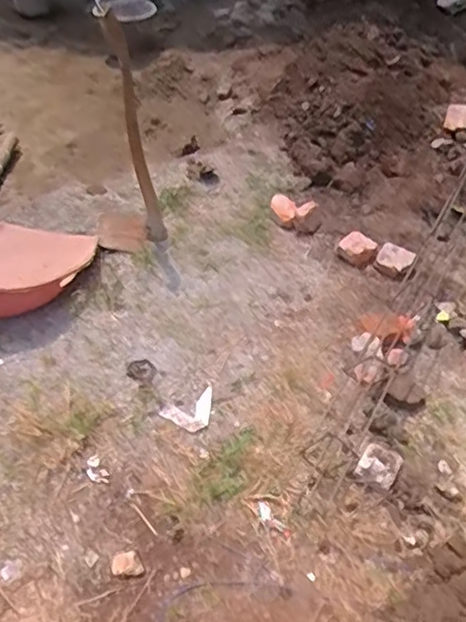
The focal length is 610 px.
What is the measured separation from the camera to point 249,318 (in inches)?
63.42

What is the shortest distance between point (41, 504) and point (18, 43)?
67.70 inches

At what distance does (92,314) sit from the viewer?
1565mm

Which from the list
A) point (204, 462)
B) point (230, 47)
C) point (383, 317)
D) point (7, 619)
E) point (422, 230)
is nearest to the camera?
point (7, 619)

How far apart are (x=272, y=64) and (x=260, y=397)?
143.0 cm

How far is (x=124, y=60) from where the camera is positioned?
148.1cm

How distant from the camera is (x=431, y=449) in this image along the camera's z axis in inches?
55.27

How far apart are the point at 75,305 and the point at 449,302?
3.270ft

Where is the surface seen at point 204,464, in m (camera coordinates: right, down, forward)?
(-0.063, 0.340, 1.348)

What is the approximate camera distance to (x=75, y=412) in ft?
4.56

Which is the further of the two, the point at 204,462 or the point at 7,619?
the point at 204,462

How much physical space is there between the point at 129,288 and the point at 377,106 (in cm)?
103.7

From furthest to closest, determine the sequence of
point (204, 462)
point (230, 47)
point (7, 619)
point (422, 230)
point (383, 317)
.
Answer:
1. point (230, 47)
2. point (422, 230)
3. point (383, 317)
4. point (204, 462)
5. point (7, 619)

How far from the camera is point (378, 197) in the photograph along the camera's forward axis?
1.92 meters

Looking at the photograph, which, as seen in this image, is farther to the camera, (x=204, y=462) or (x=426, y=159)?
(x=426, y=159)

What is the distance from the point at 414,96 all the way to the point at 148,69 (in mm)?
977

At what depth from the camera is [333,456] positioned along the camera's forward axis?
1346 mm

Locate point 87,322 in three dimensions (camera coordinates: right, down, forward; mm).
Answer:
(-374, 30, 1552)

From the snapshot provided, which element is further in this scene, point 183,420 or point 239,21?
point 239,21

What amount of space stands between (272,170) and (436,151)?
0.54 metres

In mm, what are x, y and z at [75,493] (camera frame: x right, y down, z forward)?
(-346, 400, 1319)

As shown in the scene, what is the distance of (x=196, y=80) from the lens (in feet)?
7.72

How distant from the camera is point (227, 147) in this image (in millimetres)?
2103
